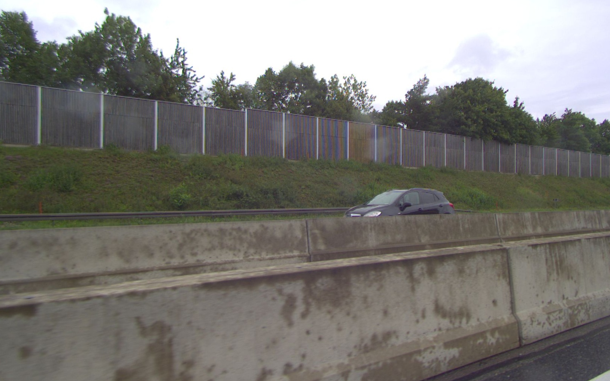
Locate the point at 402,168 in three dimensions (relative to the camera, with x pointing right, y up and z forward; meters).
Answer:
(11.39, 2.50, 42.76)

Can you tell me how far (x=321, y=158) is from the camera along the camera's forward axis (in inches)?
1482

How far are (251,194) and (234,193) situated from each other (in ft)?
5.19

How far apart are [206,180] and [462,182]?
102 ft

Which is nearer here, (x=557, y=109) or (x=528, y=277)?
(x=528, y=277)

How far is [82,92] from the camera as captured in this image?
28677 millimetres

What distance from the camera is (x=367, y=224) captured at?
7922mm

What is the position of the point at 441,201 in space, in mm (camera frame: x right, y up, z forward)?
(4510, -343, 12163)

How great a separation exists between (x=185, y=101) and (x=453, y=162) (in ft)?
117

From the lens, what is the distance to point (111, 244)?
5.46 meters

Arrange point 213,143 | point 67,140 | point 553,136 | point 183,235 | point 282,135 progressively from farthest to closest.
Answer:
point 553,136
point 282,135
point 213,143
point 67,140
point 183,235

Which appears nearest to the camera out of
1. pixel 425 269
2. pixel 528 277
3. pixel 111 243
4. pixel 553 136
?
pixel 425 269

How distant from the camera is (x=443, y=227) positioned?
9.06 meters

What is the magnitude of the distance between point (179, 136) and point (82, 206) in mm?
11624

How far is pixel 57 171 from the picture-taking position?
24.1m

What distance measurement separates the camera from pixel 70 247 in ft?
17.1

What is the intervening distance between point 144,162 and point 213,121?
774 centimetres

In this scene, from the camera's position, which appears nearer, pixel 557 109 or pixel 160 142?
pixel 160 142

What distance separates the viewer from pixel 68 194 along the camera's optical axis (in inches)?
906

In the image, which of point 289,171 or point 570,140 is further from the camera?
point 570,140

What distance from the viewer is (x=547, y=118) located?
2526 inches

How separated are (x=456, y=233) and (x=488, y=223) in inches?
52.9

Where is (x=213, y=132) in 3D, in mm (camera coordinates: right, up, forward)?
(-8346, 5109, 33770)
